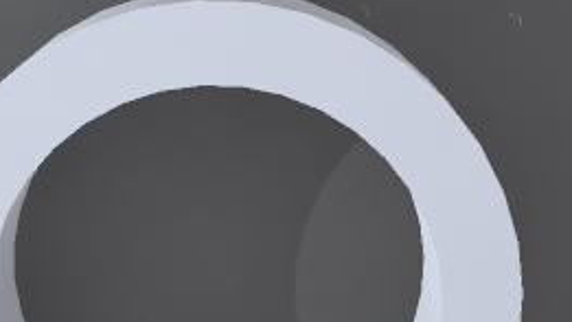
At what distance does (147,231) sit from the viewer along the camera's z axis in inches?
9.41

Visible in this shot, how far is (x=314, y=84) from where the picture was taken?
0.688 ft

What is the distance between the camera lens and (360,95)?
8.28 inches

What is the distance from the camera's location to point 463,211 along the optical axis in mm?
215

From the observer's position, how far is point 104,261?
0.787ft

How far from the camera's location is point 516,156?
9.37 inches
